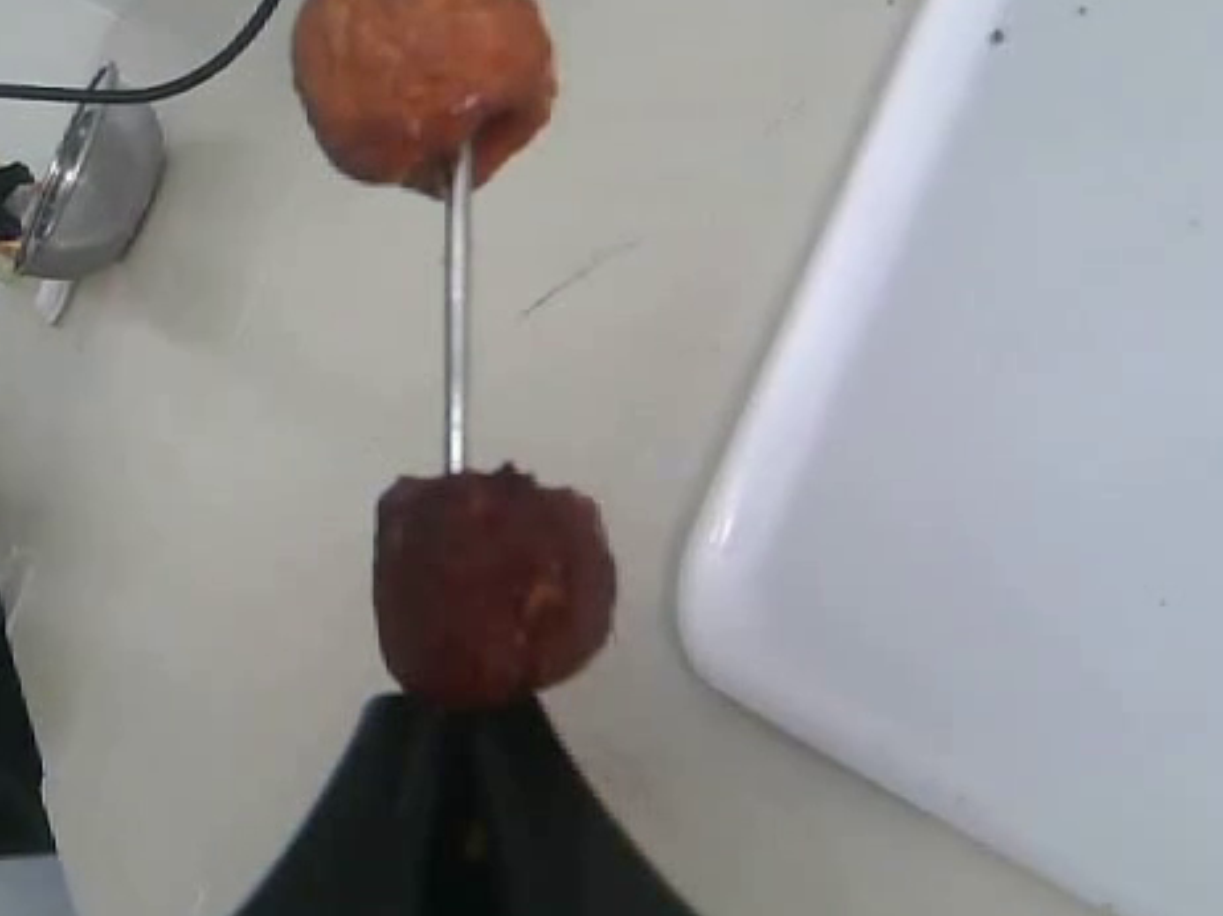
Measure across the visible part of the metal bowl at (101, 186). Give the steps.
Physical size ≈ 18.4 cm
Edges: (57, 278), (136, 105)
Size in the image = sqrt((136 - 57)^2 + (278 - 105)^2) = 190 px
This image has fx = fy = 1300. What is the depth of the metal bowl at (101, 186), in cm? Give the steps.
Distance from the camera = focal length * physical size / size in the image = 1300 * 18.4 / 190 = 125.9 cm
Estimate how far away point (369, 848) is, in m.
0.089
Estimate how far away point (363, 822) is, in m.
0.092
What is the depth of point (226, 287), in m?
0.882
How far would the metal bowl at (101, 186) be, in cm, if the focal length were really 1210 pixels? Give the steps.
Distance from the camera = focal length * physical size / size in the image = 1210 * 18.4 / 190 = 117.2 cm
